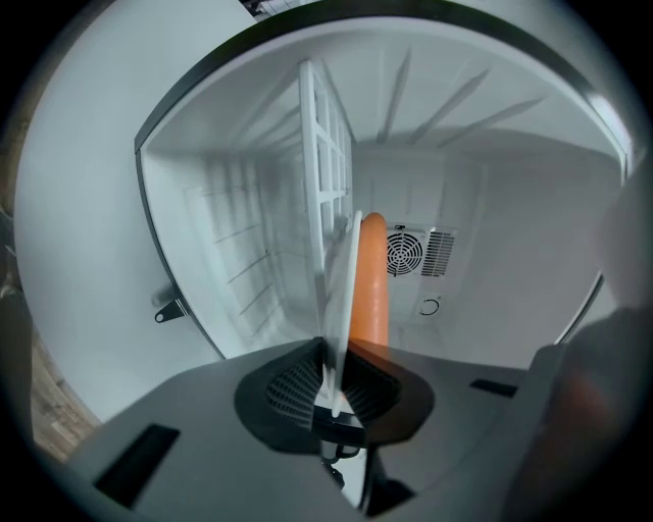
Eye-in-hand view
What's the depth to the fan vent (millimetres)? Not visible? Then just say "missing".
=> 256
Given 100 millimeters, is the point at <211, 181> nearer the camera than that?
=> No
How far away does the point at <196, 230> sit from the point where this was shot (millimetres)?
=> 152
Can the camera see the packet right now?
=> No
